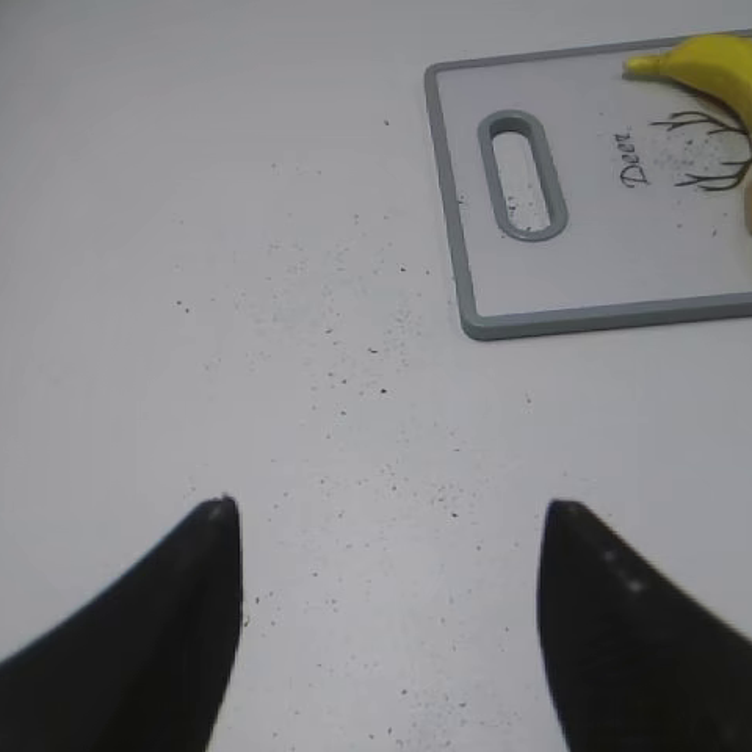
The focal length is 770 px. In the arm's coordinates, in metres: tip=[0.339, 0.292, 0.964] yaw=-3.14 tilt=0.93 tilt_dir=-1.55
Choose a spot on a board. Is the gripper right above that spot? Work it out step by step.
Board: pixel (475, 315)
Spot straight below the gripper: (394, 738)
Gap right in the picture ≈ 0.042 m
Gap up in the picture ≈ 0.199 m
Picture right, in the arm's axes = (cos(yaw), sin(yaw)) = (cos(-3.14), sin(-3.14)) = (-1.000, -0.002)
Picture up, in the arm's axes = (-sin(yaw), cos(yaw)) = (0.002, -1.000)
Move = gap right × picture right + gap up × picture up = 0.042 × (-1.000, -0.002) + 0.199 × (0.002, -1.000) = (-0.042, -0.199) m
Target = tip + move = (0.339, 0.292) + (-0.042, -0.199) = (0.297, 0.093) m
Length of the move = √((-0.042)² + (-0.199)²) = 0.203 m
Lined up (within 0.02 m)? 0.203 ≥ 0.02, so no
